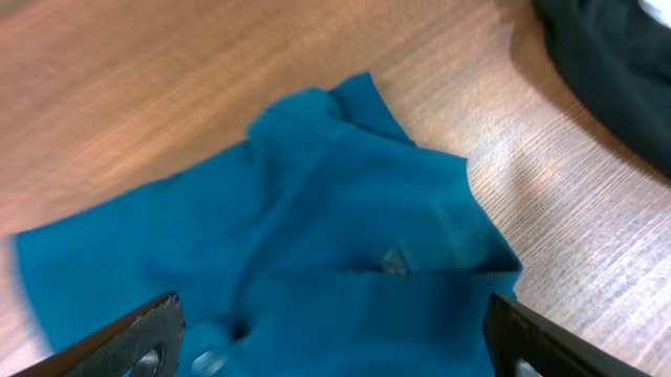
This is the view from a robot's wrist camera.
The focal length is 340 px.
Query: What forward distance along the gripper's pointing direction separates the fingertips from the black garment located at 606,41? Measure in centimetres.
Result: About 22 centimetres, forward only.
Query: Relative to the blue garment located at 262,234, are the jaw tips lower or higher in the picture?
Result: The jaw tips are lower in the picture.
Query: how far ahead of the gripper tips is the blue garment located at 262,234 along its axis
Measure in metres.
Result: Roughly 0.12 metres.
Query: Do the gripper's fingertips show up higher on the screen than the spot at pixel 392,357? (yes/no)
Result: Yes.
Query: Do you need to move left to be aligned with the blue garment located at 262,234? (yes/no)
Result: Yes
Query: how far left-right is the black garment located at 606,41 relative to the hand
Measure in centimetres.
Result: From here, 22 centimetres right.
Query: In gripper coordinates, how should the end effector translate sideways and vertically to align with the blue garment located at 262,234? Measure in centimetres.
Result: You'd move 5 centimetres left and 6 centimetres down.
